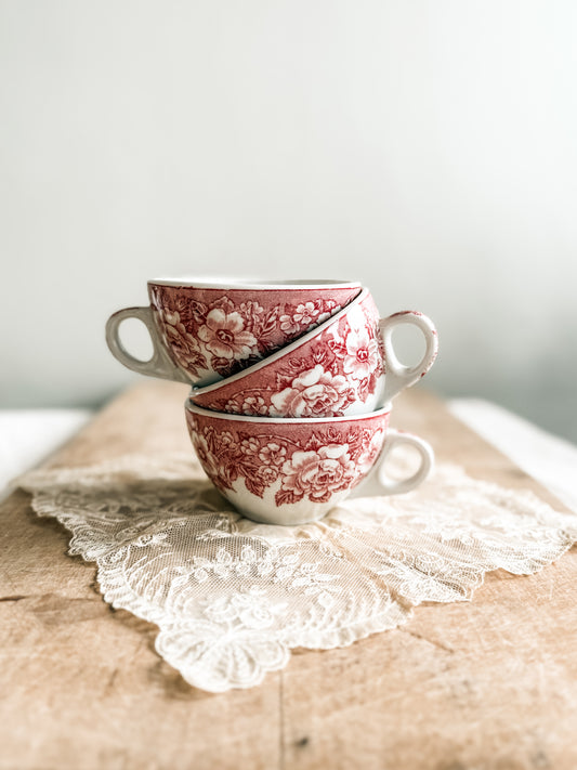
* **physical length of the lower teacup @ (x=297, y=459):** 11 centimetres
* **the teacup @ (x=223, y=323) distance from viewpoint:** 46 centimetres
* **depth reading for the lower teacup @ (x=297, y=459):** 48 centimetres
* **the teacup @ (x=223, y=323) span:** 11 centimetres
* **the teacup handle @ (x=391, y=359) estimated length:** 5 centimetres
